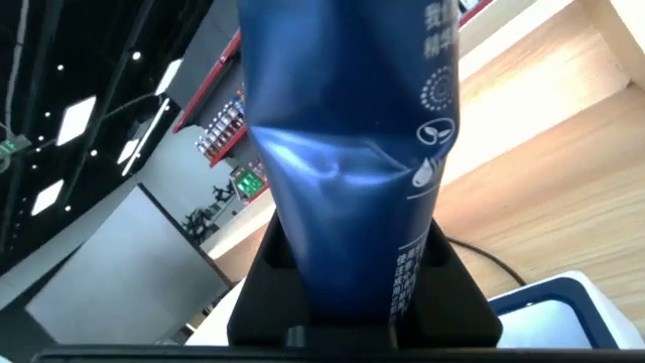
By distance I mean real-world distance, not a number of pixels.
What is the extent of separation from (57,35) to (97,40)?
35.2 cm

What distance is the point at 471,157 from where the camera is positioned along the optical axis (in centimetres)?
47.7

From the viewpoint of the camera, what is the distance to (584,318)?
191 mm

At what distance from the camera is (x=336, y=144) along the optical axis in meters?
0.05

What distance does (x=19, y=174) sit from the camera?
3.23 metres

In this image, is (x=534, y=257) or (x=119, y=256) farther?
(x=119, y=256)

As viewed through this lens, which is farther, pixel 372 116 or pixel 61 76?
pixel 61 76

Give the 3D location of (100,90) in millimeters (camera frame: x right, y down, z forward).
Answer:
(-2285, -929, 3399)

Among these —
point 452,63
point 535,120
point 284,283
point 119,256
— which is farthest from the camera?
point 119,256

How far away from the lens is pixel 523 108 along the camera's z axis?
41.6 centimetres

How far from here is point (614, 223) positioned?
299 mm

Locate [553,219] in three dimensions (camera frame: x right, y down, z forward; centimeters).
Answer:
(24.7, 4.2, 35.1)

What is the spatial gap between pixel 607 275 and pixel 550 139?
214mm

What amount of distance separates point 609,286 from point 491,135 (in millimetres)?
237

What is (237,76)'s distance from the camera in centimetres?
202.3

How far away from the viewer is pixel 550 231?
34.2cm

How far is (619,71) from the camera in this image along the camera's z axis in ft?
1.19

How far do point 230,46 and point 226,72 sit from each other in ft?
0.66

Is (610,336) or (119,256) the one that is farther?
(119,256)

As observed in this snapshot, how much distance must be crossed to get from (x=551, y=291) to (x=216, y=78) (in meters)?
2.07

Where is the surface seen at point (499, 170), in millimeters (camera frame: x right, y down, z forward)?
(253, -13, 470)

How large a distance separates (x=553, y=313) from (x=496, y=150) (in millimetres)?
297

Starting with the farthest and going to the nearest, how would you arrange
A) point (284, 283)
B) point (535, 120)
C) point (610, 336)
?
point (535, 120) > point (610, 336) > point (284, 283)
